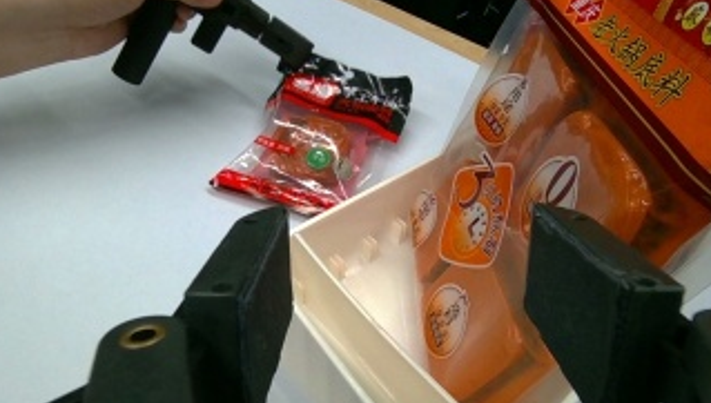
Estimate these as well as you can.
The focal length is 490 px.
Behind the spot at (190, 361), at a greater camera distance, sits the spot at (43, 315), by 199 mm.
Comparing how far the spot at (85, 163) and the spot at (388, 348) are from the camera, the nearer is the spot at (388, 348).
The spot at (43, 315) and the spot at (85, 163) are 128 mm apart.
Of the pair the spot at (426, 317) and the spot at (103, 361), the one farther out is the spot at (426, 317).
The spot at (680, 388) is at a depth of 65 mm.
